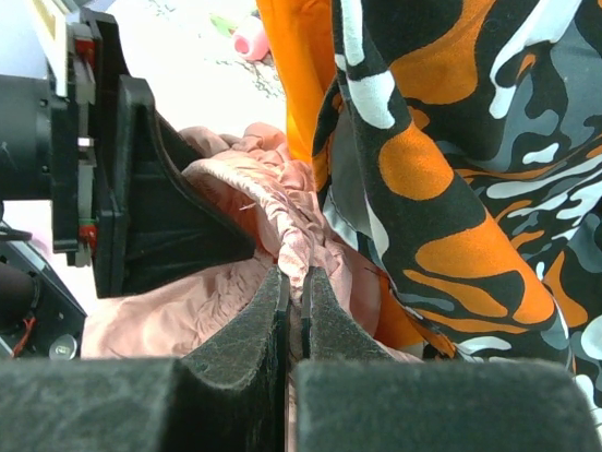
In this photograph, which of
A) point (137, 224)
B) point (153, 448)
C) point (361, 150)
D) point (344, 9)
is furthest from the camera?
point (137, 224)

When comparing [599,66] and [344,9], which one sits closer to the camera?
[344,9]

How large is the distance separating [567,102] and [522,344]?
0.299 feet

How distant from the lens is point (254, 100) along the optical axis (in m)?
0.538

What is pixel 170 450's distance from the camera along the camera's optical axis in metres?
0.036

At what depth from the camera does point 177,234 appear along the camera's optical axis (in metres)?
0.222

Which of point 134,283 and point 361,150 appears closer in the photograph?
point 361,150

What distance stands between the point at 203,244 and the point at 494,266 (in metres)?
0.142

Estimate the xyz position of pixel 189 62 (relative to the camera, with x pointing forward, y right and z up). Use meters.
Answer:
(0.591, -0.139, 0.204)

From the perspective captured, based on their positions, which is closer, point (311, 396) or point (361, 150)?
point (311, 396)

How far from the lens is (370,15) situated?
92 mm

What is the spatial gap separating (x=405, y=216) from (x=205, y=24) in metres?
0.571

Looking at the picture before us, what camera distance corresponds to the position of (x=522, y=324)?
0.164 metres

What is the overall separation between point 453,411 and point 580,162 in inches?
7.37

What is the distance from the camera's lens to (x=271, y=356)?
83mm

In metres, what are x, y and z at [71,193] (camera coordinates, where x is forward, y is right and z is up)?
(0.204, -0.098, 0.014)

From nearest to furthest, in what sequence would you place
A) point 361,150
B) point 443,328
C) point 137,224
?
point 361,150 → point 443,328 → point 137,224

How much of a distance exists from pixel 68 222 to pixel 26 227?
40.8 centimetres

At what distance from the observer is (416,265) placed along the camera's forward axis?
14.4cm

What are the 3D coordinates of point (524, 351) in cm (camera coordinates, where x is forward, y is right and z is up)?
(18.3, 8.8, -4.9)

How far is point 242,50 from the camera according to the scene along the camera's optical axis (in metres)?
0.549

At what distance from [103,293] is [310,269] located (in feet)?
0.397

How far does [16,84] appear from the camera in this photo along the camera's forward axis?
204 millimetres
